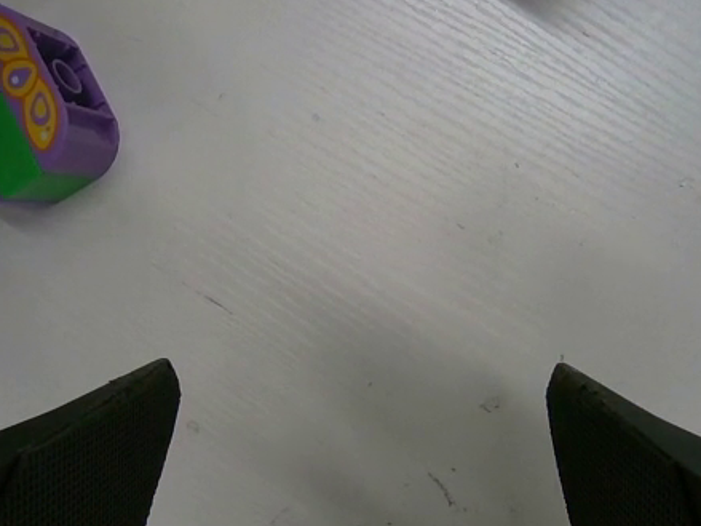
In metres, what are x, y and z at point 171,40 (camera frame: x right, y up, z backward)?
(-0.067, 0.084, -0.246)

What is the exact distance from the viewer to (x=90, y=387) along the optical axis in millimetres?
264

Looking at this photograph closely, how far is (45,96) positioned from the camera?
0.22 m

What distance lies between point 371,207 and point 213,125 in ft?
0.22

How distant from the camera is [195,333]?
252mm

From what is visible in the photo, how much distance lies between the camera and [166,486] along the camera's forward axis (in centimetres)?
26.0

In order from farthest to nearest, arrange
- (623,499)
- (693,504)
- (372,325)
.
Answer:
(372,325), (623,499), (693,504)

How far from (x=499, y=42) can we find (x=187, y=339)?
0.16 metres

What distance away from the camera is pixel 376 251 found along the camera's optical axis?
23.5 centimetres

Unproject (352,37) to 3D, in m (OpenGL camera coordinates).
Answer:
(0.001, 0.081, -0.232)

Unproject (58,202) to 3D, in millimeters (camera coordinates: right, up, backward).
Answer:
(-118, 24, -261)

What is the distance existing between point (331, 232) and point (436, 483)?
0.10 metres

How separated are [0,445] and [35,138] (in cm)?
15.8

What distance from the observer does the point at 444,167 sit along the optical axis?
22.8cm

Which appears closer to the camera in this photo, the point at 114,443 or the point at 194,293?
the point at 114,443

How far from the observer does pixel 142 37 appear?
0.816 feet

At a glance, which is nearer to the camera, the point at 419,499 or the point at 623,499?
the point at 623,499

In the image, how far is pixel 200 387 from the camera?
0.832 feet

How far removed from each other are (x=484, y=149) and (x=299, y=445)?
0.13m

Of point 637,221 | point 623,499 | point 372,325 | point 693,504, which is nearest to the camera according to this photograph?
point 693,504

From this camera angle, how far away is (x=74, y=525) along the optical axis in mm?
101

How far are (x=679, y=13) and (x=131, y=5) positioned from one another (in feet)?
0.65

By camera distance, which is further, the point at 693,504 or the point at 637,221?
the point at 637,221
